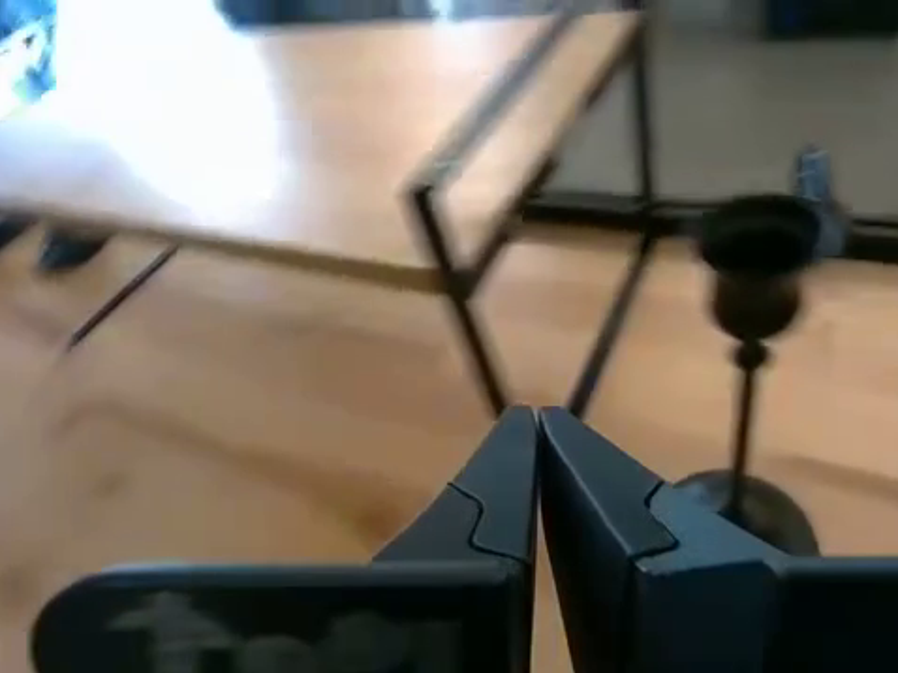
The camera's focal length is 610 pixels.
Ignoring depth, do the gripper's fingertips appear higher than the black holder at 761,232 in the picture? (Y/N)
N

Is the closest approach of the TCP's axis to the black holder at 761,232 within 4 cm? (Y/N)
N

